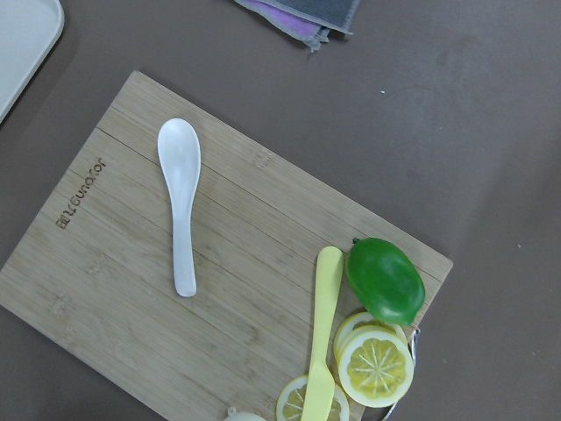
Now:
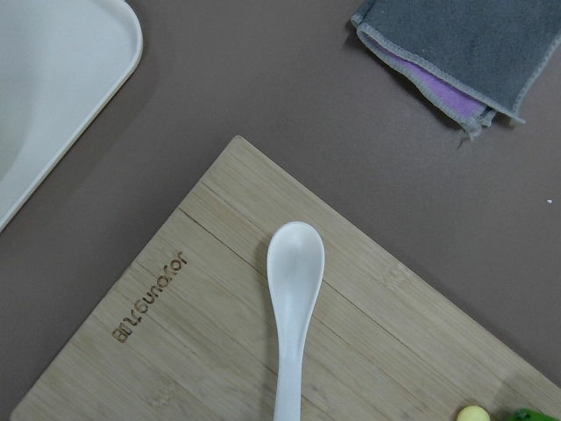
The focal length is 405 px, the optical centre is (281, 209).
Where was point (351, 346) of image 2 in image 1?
[232, 212]
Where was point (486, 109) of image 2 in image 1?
[321, 28]
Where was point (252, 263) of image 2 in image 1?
[153, 160]
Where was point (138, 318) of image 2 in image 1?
[74, 210]
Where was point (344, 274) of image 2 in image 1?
[222, 161]
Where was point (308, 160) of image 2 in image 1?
[193, 84]
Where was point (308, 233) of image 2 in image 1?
[183, 125]
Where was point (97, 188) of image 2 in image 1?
[41, 124]
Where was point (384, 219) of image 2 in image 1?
[255, 121]
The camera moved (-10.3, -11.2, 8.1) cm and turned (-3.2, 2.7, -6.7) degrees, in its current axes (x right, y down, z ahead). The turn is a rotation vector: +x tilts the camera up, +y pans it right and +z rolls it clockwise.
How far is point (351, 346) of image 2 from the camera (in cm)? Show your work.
Same point in image 1: (232, 212)
Lens distortion: small
Without the rotation = (232, 212) rotated by (3.2, -2.7, 6.7) degrees = (214, 182)
Shift in y = 182 - 346 = -164 px
Pixels from centre = 182 - 209 = -27 px
Depth = (focal length * move down - pixels from centre * move ahead) / shift = (405 * (-11.2) - (-27) * 8.1) / (-164) = (-4536 - (-218.7)) / (-164) = -4317.3 / (-164) = 26.3 cm
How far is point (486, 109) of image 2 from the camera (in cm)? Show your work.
Same point in image 1: (321, 28)
Lens distortion: small
Without the rotation = (321, 28) rotated by (3.2, -2.7, 6.7) degrees = (325, 6)
Shift in x = 325 - 486 = -161 px
Pixels from centre = 325 - 281 = 44 px
Depth = (focal length * move right - pixels from centre * move ahead) / shift = (405 * (-10.3) - 44 * 8.1) / (-161) = (-4171.5 - 356.4) / (-161) = -4527.9 / (-161) = 28.1 cm
